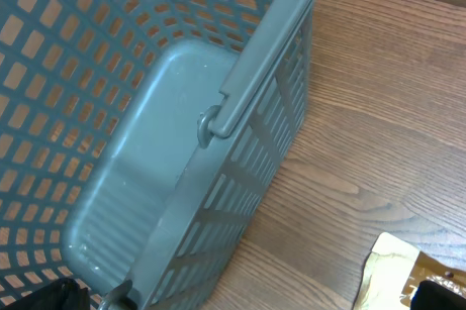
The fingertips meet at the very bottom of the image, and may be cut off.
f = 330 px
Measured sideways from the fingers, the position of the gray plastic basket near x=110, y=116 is seven inches to the left.
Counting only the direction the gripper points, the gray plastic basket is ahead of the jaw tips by fourteen inches.
